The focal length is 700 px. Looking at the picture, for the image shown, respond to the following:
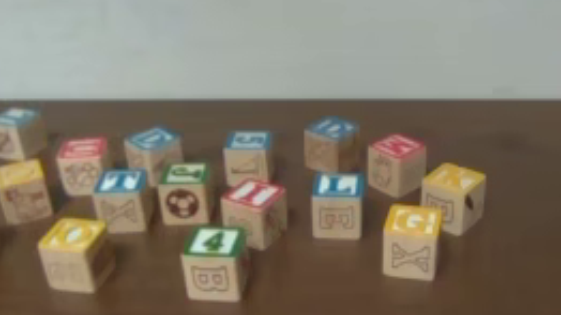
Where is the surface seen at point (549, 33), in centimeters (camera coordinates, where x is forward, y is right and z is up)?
(57.8, 22.6, 10.3)

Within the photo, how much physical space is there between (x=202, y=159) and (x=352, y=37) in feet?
0.56

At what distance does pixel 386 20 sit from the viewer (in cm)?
59.0

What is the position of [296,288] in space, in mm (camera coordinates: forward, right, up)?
(387, 10, -74)

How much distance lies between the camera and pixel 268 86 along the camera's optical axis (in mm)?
629

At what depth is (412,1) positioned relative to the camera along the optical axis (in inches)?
22.88

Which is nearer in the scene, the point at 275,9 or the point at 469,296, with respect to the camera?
the point at 469,296

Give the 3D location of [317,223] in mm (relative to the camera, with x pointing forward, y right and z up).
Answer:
(425, 24, -41)

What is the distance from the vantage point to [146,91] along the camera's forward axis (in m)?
0.65

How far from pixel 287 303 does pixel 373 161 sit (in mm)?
137

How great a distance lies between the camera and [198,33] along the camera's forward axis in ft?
2.02

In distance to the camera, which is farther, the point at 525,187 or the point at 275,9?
the point at 275,9

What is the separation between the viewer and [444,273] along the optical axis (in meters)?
0.39

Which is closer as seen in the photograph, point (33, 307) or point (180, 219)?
point (33, 307)

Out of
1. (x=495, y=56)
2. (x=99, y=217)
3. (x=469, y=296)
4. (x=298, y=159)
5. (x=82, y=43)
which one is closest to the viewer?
(x=469, y=296)

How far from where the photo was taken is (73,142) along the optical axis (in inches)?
19.71

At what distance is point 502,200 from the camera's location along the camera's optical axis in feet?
1.50

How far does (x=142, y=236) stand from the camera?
0.44m

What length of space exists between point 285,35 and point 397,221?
267 mm

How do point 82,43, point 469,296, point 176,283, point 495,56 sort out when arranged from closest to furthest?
point 469,296 → point 176,283 → point 495,56 → point 82,43

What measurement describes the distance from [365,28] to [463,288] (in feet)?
0.93

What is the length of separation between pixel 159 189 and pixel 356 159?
146mm

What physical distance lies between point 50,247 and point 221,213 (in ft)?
0.39
